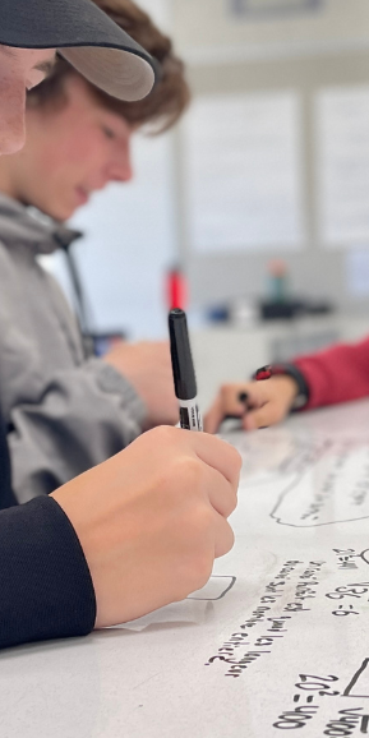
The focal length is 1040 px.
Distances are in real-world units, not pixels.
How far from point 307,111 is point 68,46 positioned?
298 centimetres

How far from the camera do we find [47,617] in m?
0.53

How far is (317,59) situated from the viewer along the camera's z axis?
134 inches

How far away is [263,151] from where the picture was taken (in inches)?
139

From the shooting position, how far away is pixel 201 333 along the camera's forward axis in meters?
3.00

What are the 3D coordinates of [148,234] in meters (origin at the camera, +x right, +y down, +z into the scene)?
(-0.12, -0.47, 3.63)

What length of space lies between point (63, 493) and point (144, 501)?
5cm

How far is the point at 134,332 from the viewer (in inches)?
144

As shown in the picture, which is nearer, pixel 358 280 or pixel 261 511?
pixel 261 511

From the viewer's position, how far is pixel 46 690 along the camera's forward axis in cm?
48

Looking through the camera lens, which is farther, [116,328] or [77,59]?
[116,328]

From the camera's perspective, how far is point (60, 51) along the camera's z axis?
81cm

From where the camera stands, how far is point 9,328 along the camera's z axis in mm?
1080

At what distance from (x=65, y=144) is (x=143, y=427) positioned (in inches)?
13.9

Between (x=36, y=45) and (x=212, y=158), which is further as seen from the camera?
(x=212, y=158)

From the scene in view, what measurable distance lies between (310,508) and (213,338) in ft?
7.21

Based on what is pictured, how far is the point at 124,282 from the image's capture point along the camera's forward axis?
3.65m

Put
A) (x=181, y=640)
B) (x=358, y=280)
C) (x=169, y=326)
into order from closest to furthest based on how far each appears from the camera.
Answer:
(x=181, y=640) → (x=169, y=326) → (x=358, y=280)

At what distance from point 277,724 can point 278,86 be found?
323 centimetres

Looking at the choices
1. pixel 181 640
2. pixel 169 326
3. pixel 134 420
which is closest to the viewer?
pixel 181 640

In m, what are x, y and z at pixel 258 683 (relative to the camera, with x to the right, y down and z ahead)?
(0.03, 0.14, 0.47)

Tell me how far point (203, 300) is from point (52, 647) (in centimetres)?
311

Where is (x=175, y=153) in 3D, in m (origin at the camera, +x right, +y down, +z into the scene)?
(-0.03, -0.73, 3.57)
